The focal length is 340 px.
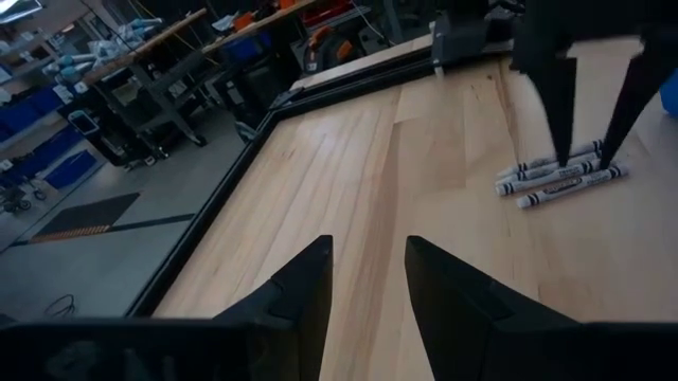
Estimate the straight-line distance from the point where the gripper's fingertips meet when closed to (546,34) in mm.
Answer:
183

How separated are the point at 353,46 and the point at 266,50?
1088mm

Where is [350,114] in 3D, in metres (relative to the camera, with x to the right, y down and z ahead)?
(0.015, -0.127, 0.553)

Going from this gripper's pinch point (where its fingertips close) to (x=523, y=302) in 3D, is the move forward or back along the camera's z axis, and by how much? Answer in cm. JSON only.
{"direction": "back", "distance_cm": 4.5}

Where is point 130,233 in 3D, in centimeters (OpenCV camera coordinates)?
(-163.1, 30.8, 264.3)

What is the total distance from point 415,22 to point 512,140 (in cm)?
306.8

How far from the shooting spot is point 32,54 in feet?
13.222

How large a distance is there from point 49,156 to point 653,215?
555.9 centimetres

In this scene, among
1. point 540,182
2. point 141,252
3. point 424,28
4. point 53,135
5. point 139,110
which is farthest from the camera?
point 53,135

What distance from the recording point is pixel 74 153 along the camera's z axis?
436.4 centimetres

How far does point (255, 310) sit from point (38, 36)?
560.5 cm

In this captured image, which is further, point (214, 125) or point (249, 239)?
point (214, 125)

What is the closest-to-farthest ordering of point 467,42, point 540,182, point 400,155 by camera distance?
point 540,182 < point 400,155 < point 467,42

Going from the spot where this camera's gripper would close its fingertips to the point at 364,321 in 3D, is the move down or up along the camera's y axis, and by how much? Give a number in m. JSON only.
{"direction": "down", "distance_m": 0.080}

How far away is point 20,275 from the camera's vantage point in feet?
9.725

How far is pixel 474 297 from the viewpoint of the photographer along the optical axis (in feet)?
0.217

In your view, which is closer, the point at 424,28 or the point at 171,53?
the point at 424,28

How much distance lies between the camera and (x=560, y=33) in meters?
0.199

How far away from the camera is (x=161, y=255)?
2194mm

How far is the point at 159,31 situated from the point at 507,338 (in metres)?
4.228

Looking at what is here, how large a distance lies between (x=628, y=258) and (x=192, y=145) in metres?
3.889

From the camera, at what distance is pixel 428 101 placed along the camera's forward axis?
18.69 inches

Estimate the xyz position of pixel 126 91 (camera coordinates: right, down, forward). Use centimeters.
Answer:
(-213.3, -101.7, 338.3)

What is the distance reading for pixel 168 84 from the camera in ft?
10.839

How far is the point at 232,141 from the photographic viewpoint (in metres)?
3.203

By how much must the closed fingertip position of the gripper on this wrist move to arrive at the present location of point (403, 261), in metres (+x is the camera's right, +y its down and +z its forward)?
(0.042, 0.039, 0.182)

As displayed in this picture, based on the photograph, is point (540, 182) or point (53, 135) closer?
point (540, 182)
